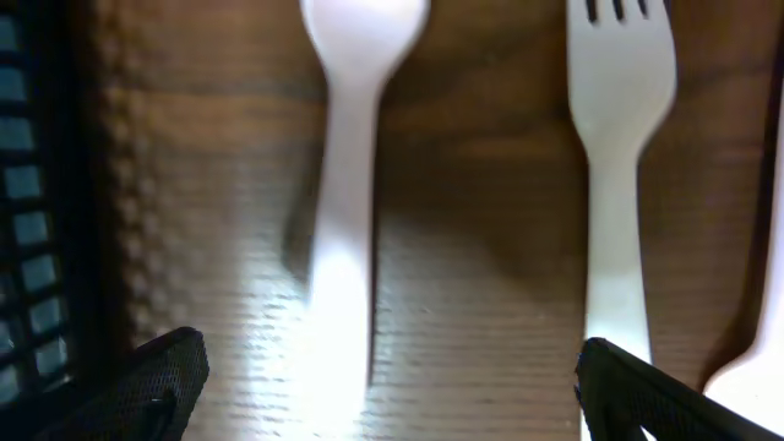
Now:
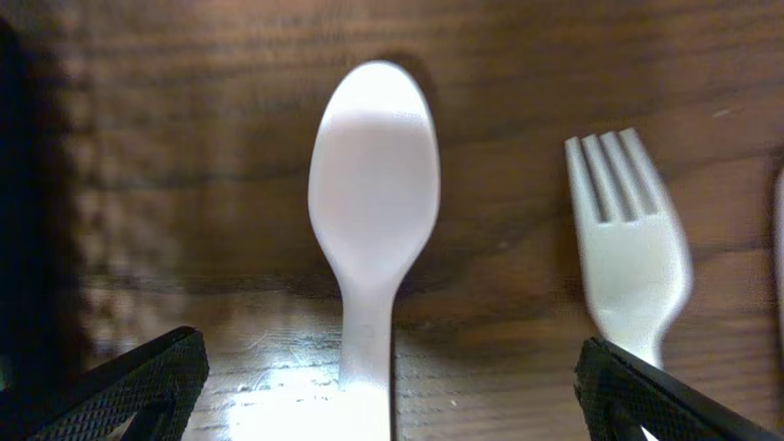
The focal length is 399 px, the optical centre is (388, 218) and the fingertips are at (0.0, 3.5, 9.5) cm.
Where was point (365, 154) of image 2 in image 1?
out of view
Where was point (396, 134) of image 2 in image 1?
out of view
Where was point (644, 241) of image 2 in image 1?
[633, 46]
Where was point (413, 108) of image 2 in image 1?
out of view
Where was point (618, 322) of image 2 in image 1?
[600, 135]
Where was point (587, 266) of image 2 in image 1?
[572, 73]
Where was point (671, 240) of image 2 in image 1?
[662, 48]
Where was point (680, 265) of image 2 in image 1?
[667, 75]
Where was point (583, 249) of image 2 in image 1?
[569, 54]
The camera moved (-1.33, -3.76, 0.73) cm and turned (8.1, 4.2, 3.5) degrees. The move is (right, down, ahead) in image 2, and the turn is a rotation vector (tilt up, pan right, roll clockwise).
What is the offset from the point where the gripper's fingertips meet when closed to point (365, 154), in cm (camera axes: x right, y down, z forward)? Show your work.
In image 1: out of view, so can't triangulate
Estimated depth: about 10.0 cm
Right of the camera = (x - centre x) * depth / focal length = (365 - 388) * 10.0 / 399 = -0.6 cm
Down from the camera = (y - centre y) * depth / focal length = (154 - 218) * 10.0 / 399 = -1.6 cm
From the fingertips = (right, down, depth) - fingertips = (-0.6, -1.6, 10.0) - (0.0, 3.5, 9.5) = (-0.6, -5.1, 0.5) cm
Between the fingers? no
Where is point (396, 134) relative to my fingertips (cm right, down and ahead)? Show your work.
In image 1: out of view, so can't triangulate
Estimated depth: about 10.0 cm
Right of the camera = (x - centre x) * depth / focal length = (396 - 388) * 10.0 / 399 = 0.2 cm
Down from the camera = (y - centre y) * depth / focal length = (134 - 218) * 10.0 / 399 = -2.1 cm
From the fingertips = (right, down, depth) - fingertips = (0.2, -2.1, 10.0) - (0.0, 3.5, 9.5) = (0.2, -5.6, 0.5) cm
Between the fingers? no
